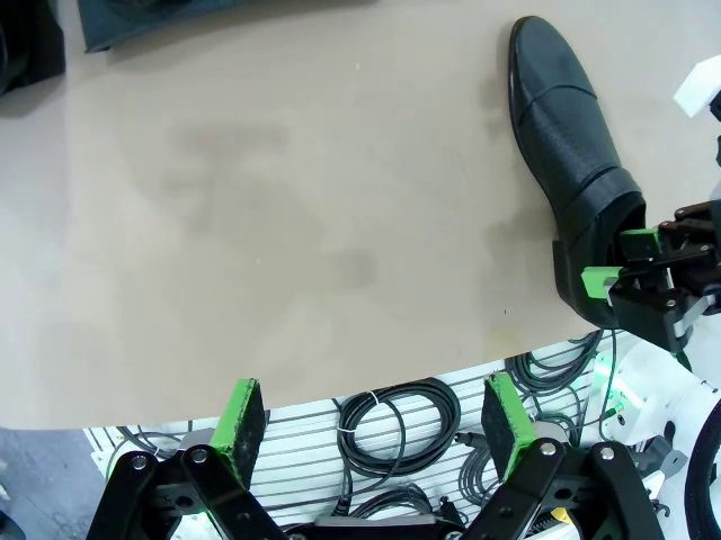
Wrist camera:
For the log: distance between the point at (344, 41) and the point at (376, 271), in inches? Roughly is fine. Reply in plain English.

Between the point at (344, 41) and the point at (376, 271), the distance is 7 inches.

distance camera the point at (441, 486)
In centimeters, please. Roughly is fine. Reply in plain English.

In this image, the depth of the point at (441, 486) is roughly 62 centimeters.

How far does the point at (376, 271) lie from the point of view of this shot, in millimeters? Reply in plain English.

Relative to the camera, the point at (376, 271) sits at a depth of 333 millimeters.

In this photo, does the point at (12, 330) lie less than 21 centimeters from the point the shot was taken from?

no

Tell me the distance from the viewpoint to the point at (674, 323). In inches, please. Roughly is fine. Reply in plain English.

The range from the camera to the point at (674, 323) is 7 inches.

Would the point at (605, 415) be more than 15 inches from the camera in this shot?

yes

